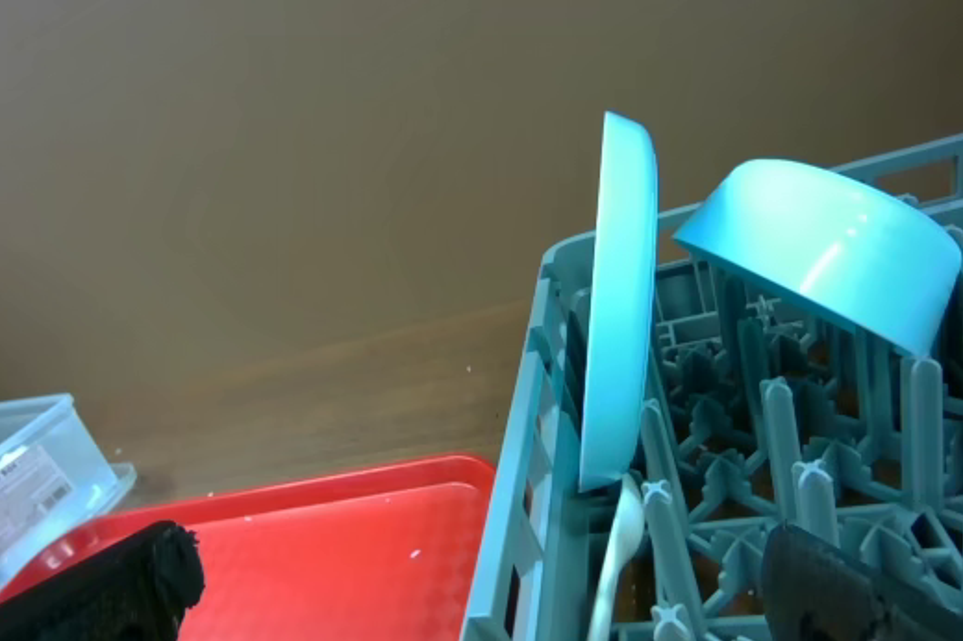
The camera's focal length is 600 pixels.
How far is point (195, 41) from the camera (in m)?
0.581
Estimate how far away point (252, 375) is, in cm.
71.7
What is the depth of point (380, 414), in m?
0.531
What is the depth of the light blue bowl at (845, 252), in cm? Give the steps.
Actual size ≈ 5.1 cm
Edges: (797, 304), (855, 180)
Size in pixels = √((855 - 797)² + (304 - 180)²) = 137 px
Distance = focal length · actual size / size in pixels = 600 · 5.1 / 137 = 22.3 cm
